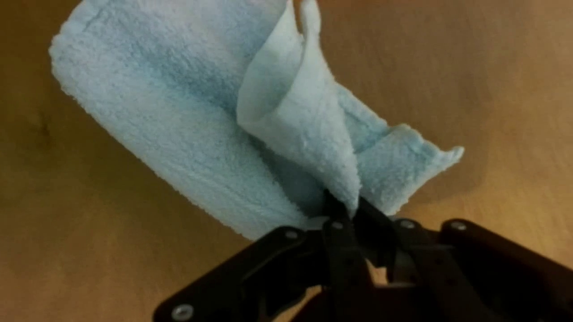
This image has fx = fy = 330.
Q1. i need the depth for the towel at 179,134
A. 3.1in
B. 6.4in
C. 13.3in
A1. B.

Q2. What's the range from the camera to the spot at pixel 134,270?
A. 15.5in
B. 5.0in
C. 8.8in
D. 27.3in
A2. C.

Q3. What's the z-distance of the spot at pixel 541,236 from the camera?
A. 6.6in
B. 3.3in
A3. A.

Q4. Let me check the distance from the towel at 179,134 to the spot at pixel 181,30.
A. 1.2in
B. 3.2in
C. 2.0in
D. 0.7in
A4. C.

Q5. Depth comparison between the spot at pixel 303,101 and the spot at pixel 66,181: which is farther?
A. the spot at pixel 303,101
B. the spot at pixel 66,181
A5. B.

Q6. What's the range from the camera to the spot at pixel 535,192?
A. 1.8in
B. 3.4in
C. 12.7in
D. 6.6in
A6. D.

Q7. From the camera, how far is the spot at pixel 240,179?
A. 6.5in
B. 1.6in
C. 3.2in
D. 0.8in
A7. A.

